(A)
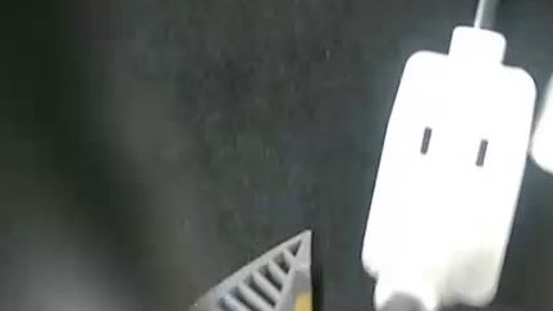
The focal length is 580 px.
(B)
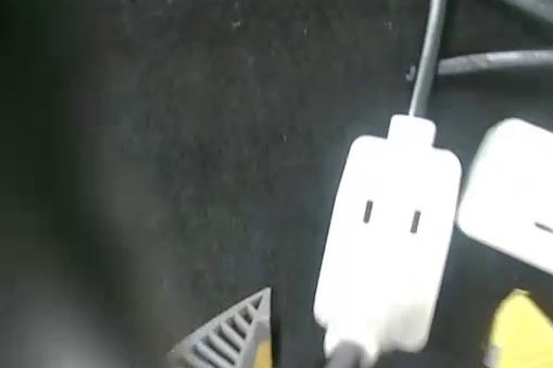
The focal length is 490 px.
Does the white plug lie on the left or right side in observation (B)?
right
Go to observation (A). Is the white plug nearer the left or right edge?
right
